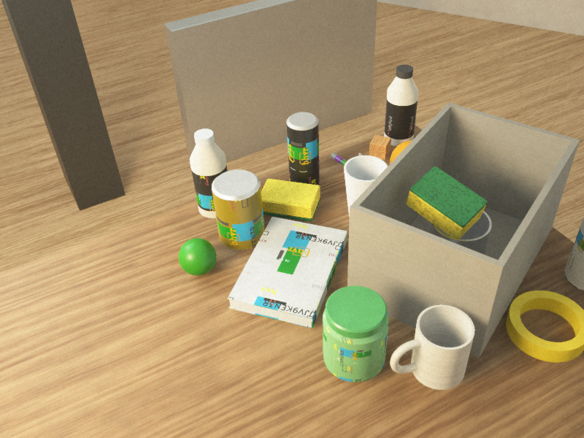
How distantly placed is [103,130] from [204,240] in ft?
4.869

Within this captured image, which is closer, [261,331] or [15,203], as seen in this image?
[261,331]

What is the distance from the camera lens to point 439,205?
32.76 inches

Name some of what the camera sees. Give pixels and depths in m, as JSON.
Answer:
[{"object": "can", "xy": [303, 148], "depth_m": 1.015}, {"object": "sponge", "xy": [446, 202], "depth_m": 0.835}, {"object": "mug", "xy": [433, 358], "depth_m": 0.733}]

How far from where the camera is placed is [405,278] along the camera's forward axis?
79.6cm

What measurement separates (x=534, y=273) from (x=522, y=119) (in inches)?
80.13

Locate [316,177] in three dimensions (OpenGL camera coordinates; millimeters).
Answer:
(43, 72, -1068)

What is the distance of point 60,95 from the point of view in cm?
209.3

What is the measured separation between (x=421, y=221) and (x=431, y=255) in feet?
0.872

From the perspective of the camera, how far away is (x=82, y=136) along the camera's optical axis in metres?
2.218

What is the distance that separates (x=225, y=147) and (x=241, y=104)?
19.5 cm

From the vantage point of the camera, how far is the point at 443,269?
74.7 centimetres

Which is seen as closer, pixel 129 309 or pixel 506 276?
pixel 506 276

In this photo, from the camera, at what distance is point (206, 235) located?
100.4 centimetres

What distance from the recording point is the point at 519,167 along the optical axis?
3.095 ft

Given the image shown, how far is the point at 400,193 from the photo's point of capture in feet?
2.953

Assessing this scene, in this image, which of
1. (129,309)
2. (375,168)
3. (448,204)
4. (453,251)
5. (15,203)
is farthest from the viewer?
(15,203)

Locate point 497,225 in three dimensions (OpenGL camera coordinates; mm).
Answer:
(331, -11, -988)
